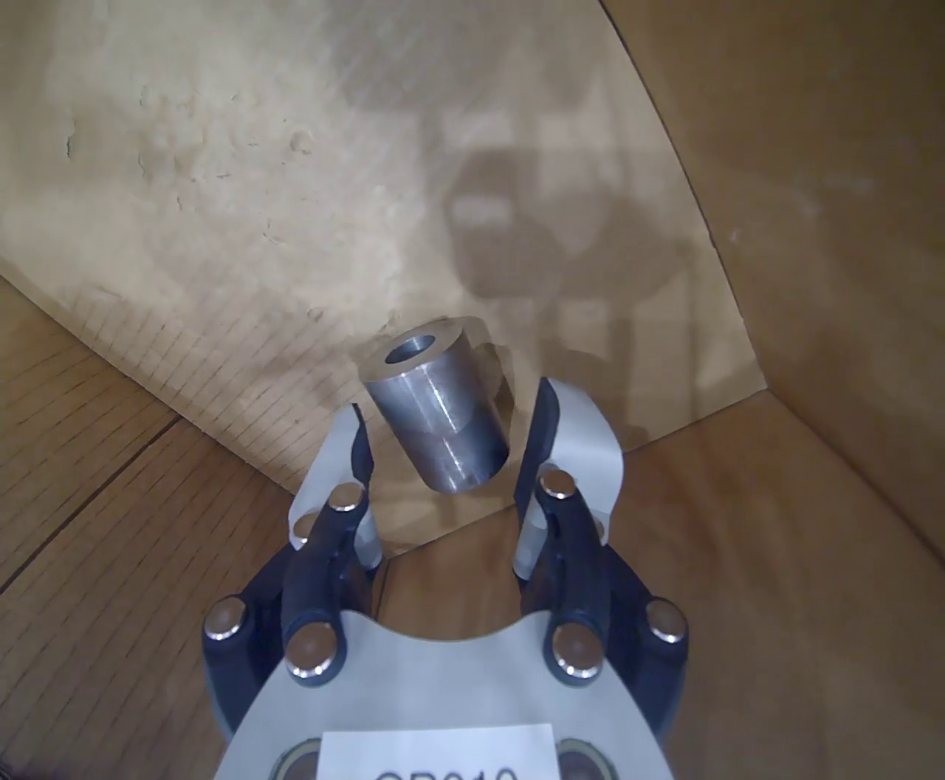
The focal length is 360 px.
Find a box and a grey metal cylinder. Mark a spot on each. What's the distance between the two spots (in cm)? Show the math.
Box: at (222, 184), depth ≈ 11.0 cm
Grey metal cylinder: at (433, 392), depth ≈ 10.7 cm
Difference across the image ≈ 9.6 cm
Depth difference = 11.0 - 10.7 = 0.3 cm
Total distance = √(difference across the image² + depth difference²) = √(9.6² + 0.3²) = 9.6 cm
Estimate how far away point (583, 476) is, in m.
0.088
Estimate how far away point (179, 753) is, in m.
0.110
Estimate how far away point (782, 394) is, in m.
0.131
